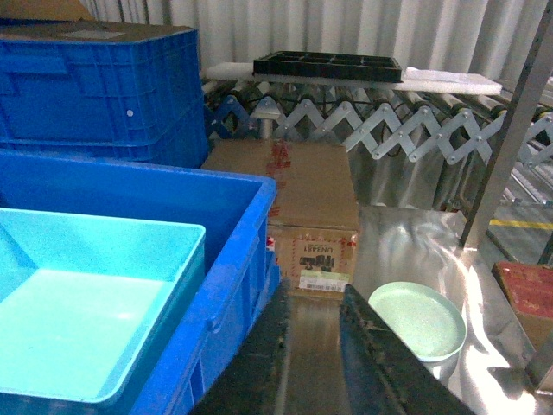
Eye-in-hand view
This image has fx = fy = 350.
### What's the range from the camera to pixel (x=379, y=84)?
approximately 106.0 cm

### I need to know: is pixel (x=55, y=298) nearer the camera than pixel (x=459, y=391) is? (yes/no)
yes

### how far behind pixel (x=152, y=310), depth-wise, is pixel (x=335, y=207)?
approximately 26.0 cm

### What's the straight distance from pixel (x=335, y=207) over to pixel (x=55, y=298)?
approximately 49.7 cm

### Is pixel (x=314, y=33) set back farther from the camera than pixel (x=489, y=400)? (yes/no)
yes

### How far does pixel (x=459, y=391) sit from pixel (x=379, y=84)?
approximately 85.3 cm

